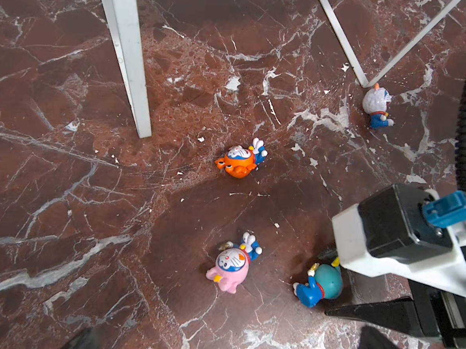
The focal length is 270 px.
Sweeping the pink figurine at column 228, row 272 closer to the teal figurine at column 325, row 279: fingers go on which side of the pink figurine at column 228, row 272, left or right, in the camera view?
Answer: Left.
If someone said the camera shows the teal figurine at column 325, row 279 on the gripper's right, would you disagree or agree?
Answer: Agree.
